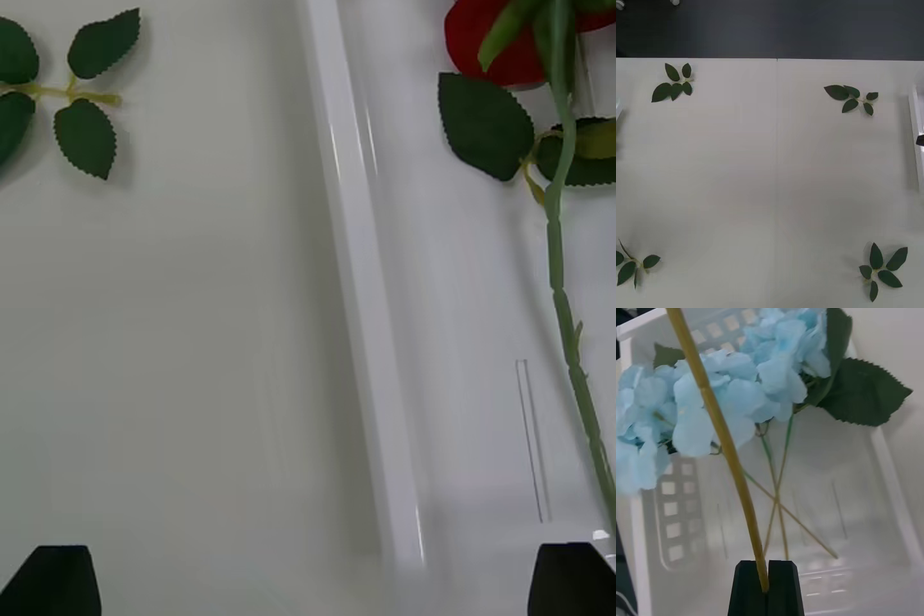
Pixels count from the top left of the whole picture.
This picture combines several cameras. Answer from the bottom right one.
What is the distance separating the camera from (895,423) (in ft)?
1.021

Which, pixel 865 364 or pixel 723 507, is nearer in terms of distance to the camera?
pixel 865 364

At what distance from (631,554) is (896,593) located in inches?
14.68

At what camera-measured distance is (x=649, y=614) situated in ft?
0.840

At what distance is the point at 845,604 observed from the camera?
0.947 ft

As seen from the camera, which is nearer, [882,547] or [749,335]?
[749,335]

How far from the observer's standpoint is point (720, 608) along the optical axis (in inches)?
12.11

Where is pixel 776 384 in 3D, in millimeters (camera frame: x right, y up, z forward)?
(6, 66, 209)

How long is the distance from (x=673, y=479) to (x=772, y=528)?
0.465ft

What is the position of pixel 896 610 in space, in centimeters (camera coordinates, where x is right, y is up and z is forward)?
(12.0, -14.1, 24.9)

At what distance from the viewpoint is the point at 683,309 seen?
290mm

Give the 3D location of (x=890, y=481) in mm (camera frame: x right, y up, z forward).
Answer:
(129, -21, 271)

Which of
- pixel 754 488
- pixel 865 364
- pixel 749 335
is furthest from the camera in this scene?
pixel 754 488

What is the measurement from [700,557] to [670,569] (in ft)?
0.174

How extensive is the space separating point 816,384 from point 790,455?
0.366 ft

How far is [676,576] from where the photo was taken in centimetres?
29.1

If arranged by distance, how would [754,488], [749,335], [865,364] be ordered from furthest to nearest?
[754,488], [865,364], [749,335]

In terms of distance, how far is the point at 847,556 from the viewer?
0.306m

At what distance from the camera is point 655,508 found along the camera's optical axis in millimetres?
285

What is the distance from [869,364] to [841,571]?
249 mm

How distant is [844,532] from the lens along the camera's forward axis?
1.017 ft

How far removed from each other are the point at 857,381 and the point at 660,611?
0.325m

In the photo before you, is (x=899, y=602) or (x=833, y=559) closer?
(x=899, y=602)
